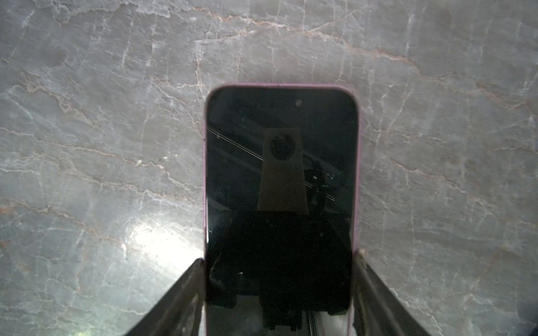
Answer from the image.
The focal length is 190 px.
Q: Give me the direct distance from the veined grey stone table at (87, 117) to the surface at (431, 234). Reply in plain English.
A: Straight-line distance, the veined grey stone table at (87, 117) to the surface at (431, 234): 0.215m.
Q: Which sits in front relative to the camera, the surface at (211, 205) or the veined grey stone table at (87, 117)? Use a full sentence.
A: Between the surface at (211, 205) and the veined grey stone table at (87, 117), the lens is nearest to the surface at (211, 205).
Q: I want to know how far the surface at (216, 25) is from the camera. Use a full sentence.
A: Along the camera's viewing axis, the surface at (216, 25) is 0.112m out.
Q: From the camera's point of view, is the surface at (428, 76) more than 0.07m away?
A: yes
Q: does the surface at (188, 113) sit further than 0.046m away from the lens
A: yes
